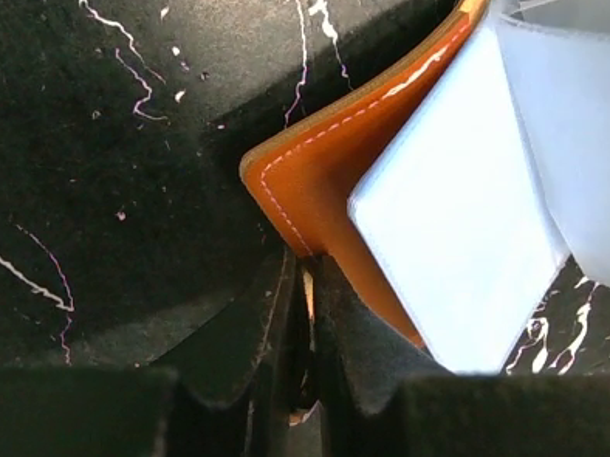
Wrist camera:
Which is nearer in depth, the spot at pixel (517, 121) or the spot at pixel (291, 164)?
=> the spot at pixel (291, 164)
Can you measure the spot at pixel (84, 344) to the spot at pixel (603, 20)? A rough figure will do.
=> approximately 0.14 metres
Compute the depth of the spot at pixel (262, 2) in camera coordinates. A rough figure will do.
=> approximately 0.11 metres
